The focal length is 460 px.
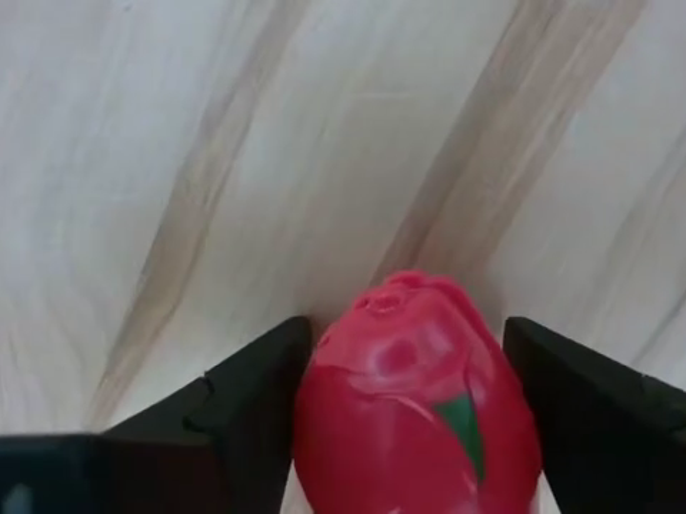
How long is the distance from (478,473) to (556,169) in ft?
0.209

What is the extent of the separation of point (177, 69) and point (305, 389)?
2.60 inches

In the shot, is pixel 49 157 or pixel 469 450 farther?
pixel 49 157

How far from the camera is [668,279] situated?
0.344ft

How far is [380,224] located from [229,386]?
0.153 ft

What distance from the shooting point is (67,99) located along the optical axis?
0.093 m

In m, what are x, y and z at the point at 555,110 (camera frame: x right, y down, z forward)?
(0.044, -0.030, 0.093)

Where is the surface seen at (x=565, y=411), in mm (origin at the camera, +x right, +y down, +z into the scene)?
(39, 27, 78)

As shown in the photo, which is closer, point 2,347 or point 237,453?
point 237,453

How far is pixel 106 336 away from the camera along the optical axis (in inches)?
4.25

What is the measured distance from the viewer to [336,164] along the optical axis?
0.317ft

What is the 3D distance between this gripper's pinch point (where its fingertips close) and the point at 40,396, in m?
0.089

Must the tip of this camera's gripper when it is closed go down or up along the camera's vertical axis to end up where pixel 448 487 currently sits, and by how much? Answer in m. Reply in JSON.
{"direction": "down", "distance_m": 0.018}

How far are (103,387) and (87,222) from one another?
4.0 cm

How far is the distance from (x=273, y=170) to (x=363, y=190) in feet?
0.063

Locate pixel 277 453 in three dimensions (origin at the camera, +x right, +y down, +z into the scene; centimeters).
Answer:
(-1.2, 3.6, 8.5)

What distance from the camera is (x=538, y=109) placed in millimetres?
93

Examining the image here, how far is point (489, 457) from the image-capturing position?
0.249 feet

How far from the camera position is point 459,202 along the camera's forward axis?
0.099 m

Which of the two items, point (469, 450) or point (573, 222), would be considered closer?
point (469, 450)

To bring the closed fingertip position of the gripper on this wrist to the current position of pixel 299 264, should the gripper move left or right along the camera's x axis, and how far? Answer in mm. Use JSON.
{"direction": "left", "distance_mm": 25}

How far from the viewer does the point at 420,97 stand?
9.3cm

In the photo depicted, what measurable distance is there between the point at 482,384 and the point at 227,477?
4.3 cm

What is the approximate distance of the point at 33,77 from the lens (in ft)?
0.300

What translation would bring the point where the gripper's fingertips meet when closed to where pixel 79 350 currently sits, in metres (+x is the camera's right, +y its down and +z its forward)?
(-0.076, 0.002, 0.000)
